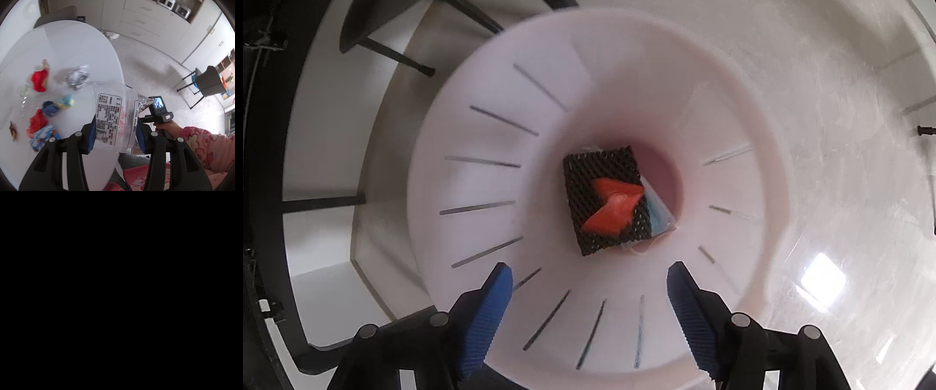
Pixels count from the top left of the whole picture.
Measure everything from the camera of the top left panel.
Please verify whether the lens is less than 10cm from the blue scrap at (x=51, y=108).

no

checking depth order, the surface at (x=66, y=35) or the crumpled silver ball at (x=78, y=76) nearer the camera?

the crumpled silver ball at (x=78, y=76)

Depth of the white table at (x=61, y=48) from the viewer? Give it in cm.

29.6cm

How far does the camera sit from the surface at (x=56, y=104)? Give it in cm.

19.9cm

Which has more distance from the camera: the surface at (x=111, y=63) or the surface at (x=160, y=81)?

the surface at (x=160, y=81)

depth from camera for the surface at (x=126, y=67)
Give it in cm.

128.3cm

